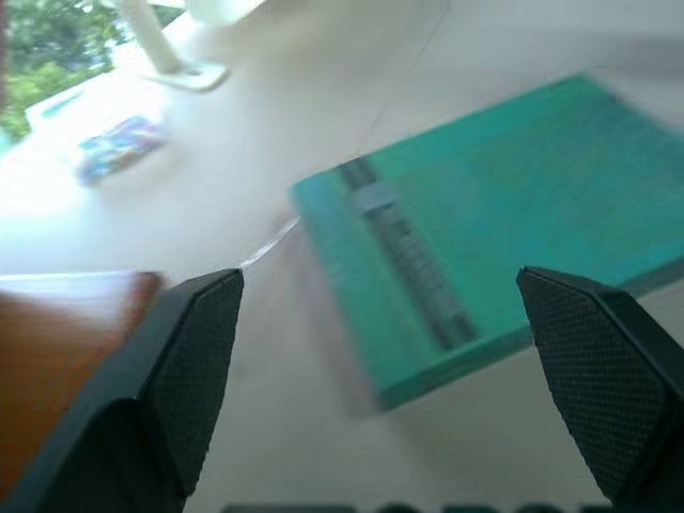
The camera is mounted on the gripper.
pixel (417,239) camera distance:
227 mm.
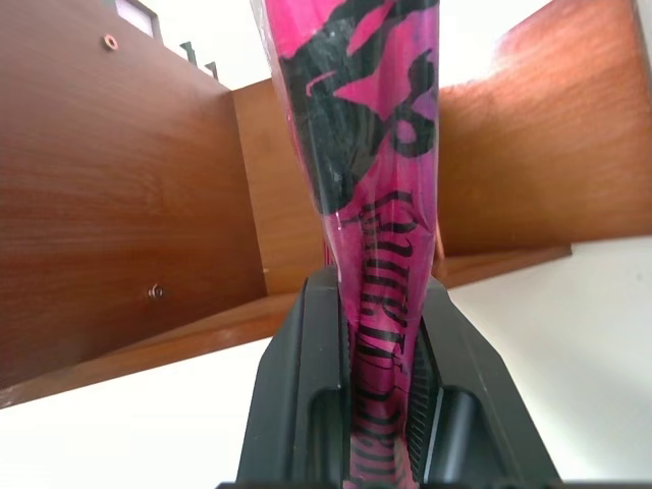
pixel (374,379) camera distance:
68 mm.
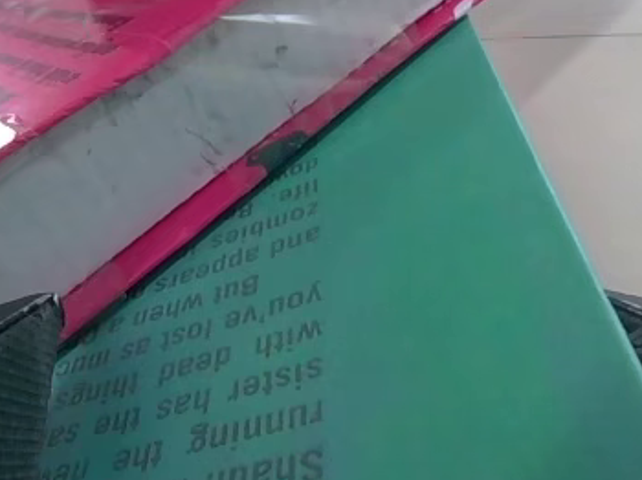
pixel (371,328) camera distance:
93 mm.
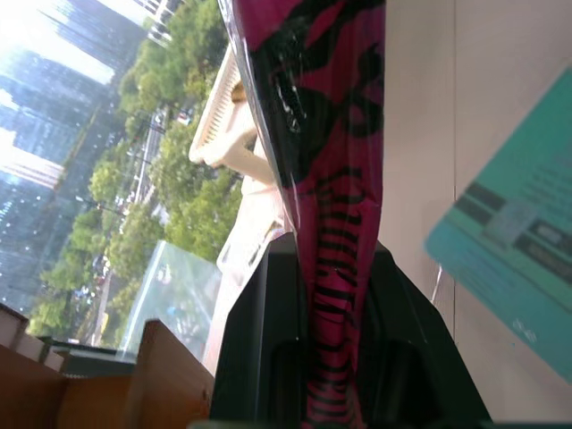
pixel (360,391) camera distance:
68 mm.
